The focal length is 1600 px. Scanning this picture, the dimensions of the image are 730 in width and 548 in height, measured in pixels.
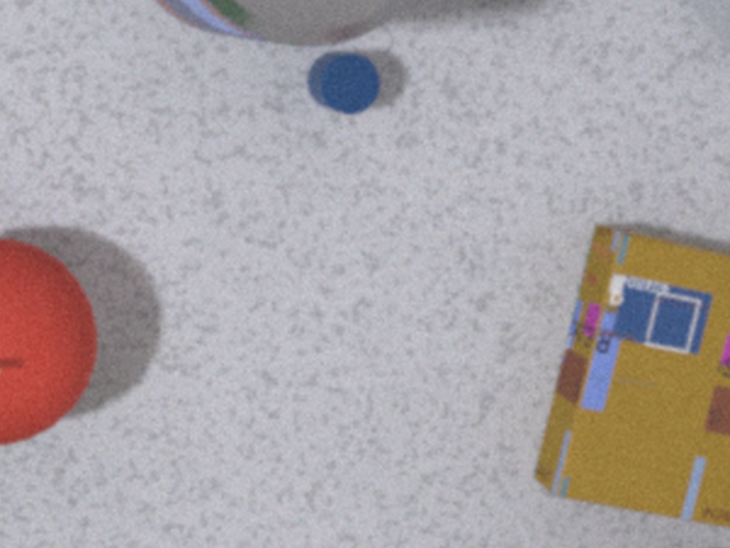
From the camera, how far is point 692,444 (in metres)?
0.53

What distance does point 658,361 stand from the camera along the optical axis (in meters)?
0.52

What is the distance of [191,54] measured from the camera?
1.596 ft

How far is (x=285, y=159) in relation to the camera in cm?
49.9

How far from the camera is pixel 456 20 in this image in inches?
19.87
